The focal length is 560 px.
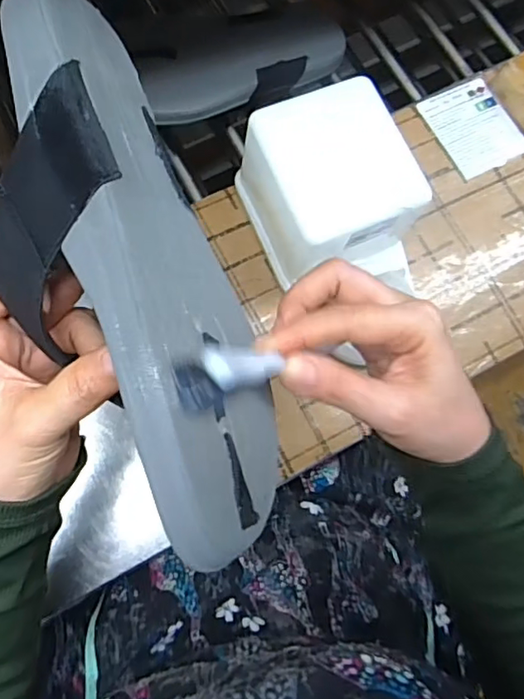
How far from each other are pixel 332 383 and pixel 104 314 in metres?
0.106

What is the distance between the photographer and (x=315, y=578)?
16.85 inches

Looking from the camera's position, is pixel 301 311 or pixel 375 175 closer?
pixel 301 311

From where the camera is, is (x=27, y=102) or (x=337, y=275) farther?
(x=337, y=275)

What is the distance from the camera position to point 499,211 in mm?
502

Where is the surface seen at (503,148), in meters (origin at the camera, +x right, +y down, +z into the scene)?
(0.218, -0.187, 0.514)

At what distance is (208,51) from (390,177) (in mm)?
220

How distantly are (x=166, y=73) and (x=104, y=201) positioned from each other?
0.289 metres

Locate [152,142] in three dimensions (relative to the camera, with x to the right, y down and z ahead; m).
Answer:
(-0.057, -0.108, 0.275)

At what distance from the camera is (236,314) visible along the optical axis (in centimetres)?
27.6

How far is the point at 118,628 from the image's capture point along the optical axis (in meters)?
0.430

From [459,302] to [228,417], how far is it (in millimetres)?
311

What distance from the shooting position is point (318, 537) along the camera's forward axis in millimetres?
457

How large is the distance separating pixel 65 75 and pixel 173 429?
0.530 feet

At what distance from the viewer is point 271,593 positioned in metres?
0.418

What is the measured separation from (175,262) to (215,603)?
0.935 ft

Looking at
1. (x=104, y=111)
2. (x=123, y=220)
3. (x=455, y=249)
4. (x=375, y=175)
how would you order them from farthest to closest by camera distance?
(x=455, y=249), (x=375, y=175), (x=104, y=111), (x=123, y=220)

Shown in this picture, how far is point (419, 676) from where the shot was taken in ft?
0.884

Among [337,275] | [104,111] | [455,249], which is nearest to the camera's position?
[104,111]

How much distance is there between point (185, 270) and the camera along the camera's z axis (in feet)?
0.817

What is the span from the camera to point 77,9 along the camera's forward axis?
259 mm

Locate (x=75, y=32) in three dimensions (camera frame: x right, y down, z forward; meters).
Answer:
(-0.090, -0.153, 0.248)

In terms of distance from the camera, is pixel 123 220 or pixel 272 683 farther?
pixel 272 683
